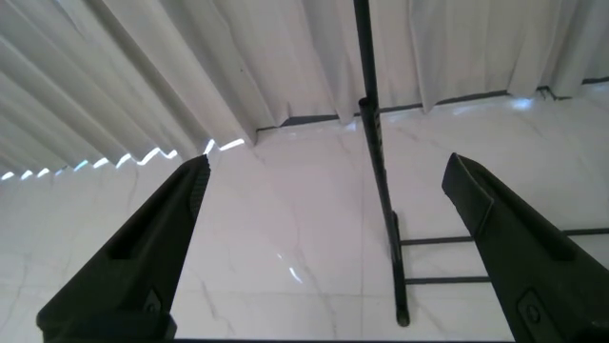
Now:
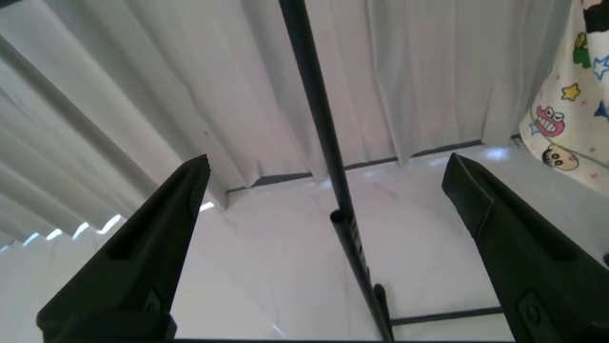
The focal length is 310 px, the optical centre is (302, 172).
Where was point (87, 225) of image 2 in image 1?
[129, 156]
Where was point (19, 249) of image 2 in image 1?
[70, 174]
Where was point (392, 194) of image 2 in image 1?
[413, 138]
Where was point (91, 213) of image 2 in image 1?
[134, 145]
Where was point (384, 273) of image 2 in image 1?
[399, 204]
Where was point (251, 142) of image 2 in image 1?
[284, 82]
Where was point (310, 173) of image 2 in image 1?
[337, 116]
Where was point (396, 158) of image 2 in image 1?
[421, 105]
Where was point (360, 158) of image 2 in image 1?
[386, 103]
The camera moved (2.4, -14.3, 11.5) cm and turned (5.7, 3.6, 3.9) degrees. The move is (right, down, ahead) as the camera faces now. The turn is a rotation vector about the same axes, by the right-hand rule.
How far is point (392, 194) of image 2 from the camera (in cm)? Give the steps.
Same point in image 1: (413, 138)
Lens distortion: small
With the camera's turn undone = (413, 138) rotated by (-5.7, -3.6, -3.9) degrees = (389, 163)
Shift in y = 163 - 194 = -31 px
Pixels from centre = 163 - 172 = -9 px
Depth = (focal length · move down - pixels from centre · move ahead) / shift = (310 · (-14.3) - (-9) · 11.5) / (-31) = (-4433 - (-103.5)) / (-31) = -4329.5 / (-31) = 139.7 cm
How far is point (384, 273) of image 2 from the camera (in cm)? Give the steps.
Same point in image 1: (399, 204)
Lens distortion: small
With the camera's turn undone = (399, 204) rotated by (-5.7, -3.6, -3.9) degrees = (382, 229)
Shift in y = 229 - 273 = -44 px
Pixels from centre = 229 - 172 = 57 px
Depth = (focal length · move down - pixels from centre · move ahead) / shift = (310 · (-14.3) - 57 · 11.5) / (-44) = (-4433 - 655.5) / (-44) = -5088.5 / (-44) = 115.6 cm
